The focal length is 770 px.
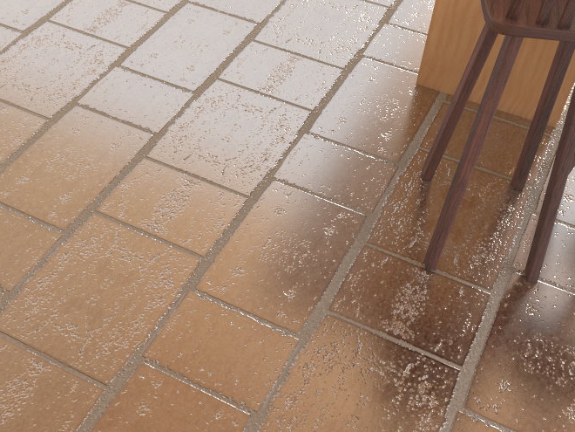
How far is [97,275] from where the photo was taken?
229 centimetres

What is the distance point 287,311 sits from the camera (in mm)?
2253

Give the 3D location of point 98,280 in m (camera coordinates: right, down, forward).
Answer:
(-0.57, 0.19, 2.28)

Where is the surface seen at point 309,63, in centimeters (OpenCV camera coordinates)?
(9, -61, 310)

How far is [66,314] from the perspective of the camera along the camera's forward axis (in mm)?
2185

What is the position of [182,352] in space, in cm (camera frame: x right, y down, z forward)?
(-29, 38, 213)

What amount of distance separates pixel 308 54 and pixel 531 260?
1.28 m

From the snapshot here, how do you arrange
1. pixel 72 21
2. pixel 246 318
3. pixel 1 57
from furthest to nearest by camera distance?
pixel 72 21, pixel 1 57, pixel 246 318

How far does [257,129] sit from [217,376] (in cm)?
104

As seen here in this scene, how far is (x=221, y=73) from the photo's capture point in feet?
9.90

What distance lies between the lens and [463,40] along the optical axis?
284 cm

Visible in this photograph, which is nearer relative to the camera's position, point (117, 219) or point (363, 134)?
point (117, 219)

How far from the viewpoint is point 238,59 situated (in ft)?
10.1

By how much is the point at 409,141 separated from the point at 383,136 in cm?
9

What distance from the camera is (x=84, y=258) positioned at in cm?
233

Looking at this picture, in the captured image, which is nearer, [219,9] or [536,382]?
[536,382]

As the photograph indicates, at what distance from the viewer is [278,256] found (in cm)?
239

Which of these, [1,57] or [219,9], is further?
[219,9]

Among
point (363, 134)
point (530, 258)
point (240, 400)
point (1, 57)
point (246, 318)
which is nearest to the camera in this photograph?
point (240, 400)

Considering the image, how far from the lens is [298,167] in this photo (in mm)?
2678

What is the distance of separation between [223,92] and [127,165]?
52 cm

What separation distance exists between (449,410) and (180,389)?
2.34 ft

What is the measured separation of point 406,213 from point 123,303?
0.96m
